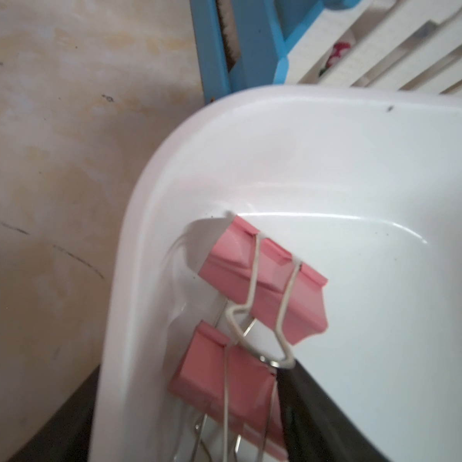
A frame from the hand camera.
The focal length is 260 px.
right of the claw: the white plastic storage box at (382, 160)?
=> Yes.
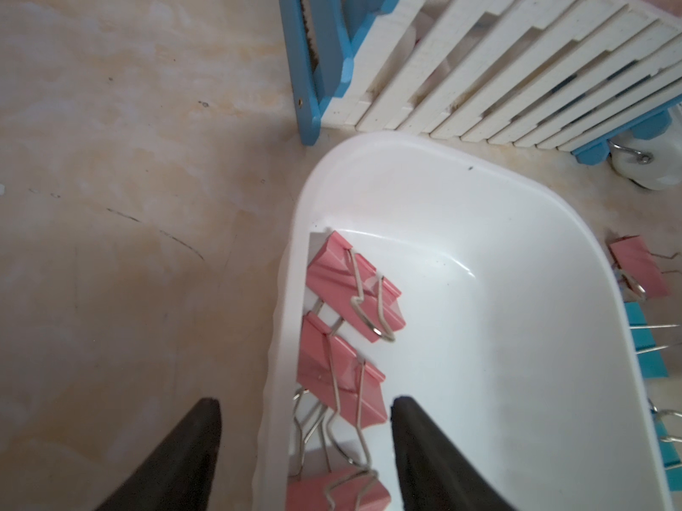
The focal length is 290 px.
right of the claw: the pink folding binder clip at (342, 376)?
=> Yes.
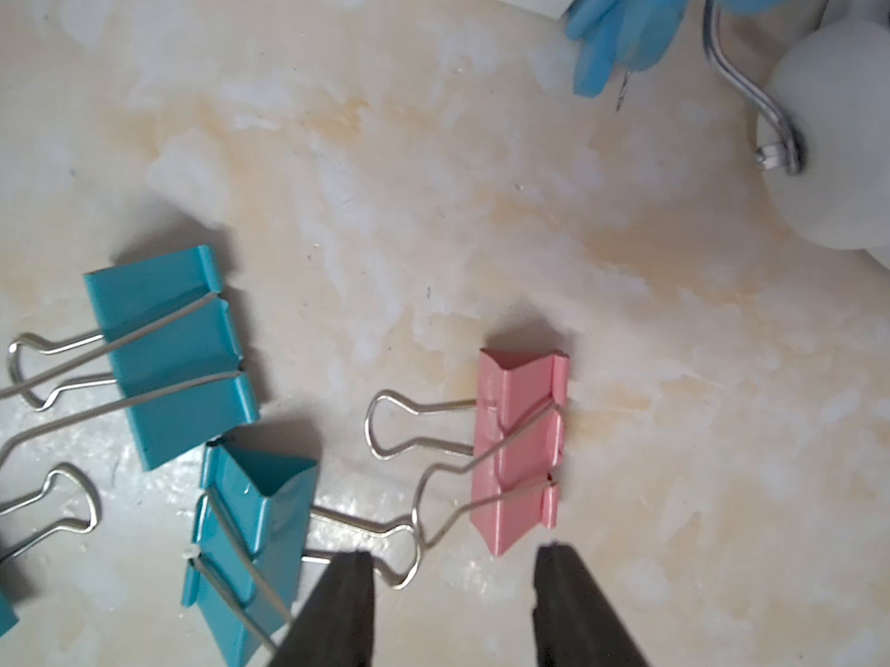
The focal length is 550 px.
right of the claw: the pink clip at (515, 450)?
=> Yes.
